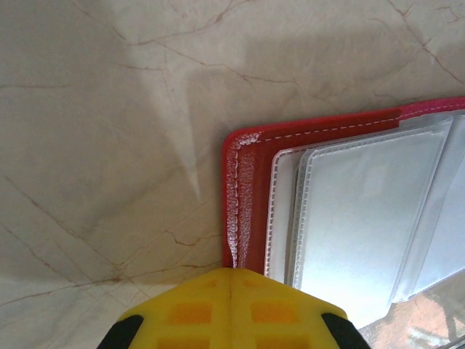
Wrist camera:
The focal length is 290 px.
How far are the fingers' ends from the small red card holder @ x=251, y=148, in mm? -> 46 mm
